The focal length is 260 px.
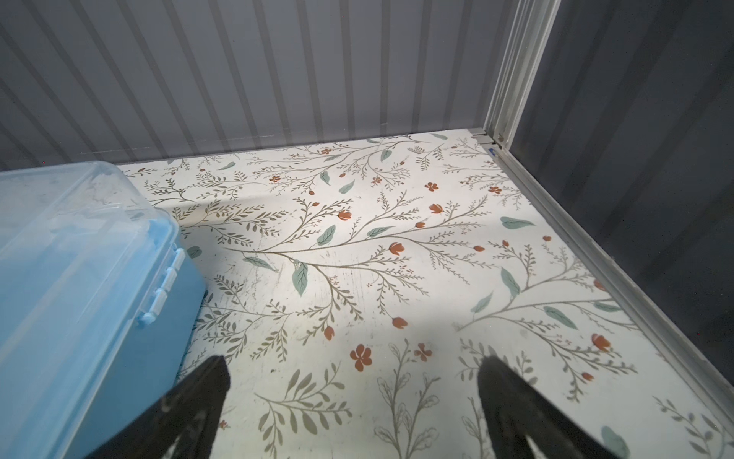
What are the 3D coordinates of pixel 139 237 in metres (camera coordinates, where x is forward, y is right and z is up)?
(0.181, -0.150, -0.009)

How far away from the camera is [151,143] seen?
450mm

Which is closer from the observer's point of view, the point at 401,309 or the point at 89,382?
the point at 89,382

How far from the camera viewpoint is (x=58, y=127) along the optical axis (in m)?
0.42

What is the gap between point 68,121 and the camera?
1.367 feet

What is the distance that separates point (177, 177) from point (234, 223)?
15.6cm

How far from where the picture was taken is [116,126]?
42.8 cm

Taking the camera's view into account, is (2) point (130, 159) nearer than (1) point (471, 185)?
No

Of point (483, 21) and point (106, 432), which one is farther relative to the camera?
point (483, 21)

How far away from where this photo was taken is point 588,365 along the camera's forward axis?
0.583 ft

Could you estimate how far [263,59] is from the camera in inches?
14.92

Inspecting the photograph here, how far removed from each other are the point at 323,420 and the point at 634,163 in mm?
358

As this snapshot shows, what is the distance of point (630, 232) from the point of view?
264 millimetres

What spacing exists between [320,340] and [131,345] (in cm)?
11.7

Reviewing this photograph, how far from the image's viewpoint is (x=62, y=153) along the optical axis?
0.45 metres

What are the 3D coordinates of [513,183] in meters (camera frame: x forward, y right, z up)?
(0.318, 0.199, 0.047)

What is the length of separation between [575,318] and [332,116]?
0.40m

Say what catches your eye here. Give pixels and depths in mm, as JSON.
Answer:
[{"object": "small blue clip", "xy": [163, 292], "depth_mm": 172}]
